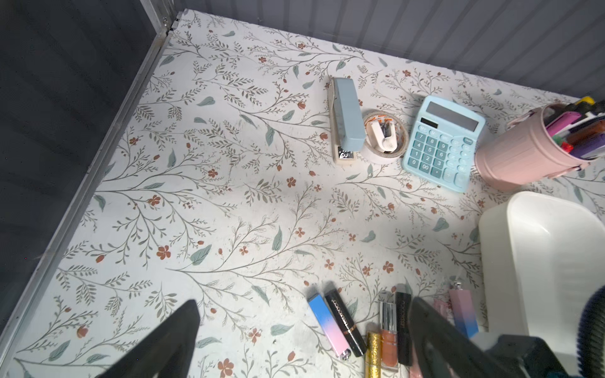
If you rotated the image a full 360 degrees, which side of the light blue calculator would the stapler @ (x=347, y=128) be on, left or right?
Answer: left
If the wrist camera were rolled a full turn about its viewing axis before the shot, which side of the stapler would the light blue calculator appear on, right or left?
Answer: right
